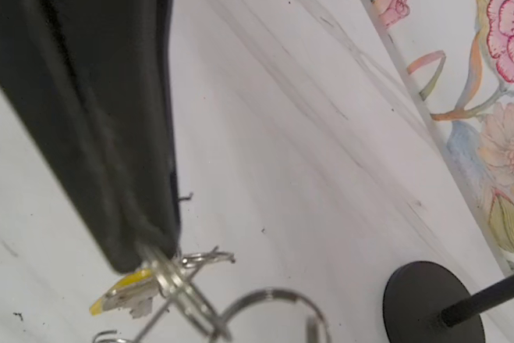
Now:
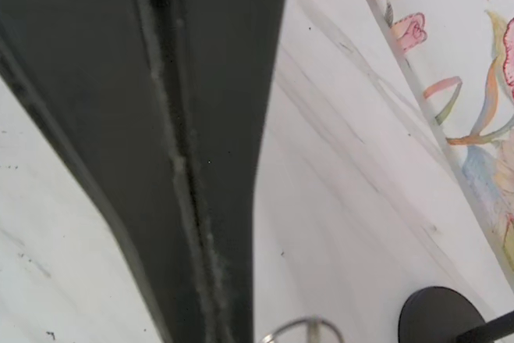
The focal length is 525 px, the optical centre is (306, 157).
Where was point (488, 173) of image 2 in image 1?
[473, 148]
